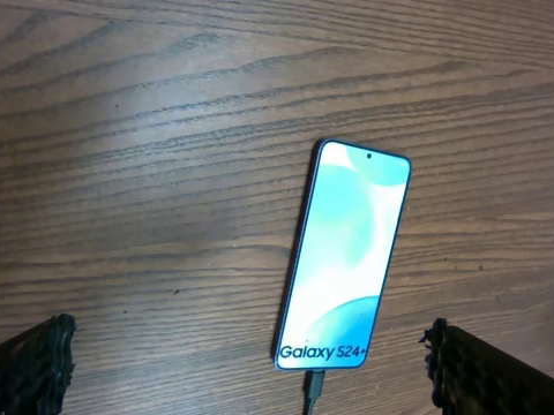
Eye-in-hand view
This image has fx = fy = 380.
> Looking from the bottom of the picture upward, is the phone seen earlier than the connector?
A) no
B) yes
A
> Rotate this image 180 degrees: would the phone then appear higher than the connector?
A) yes
B) no
B
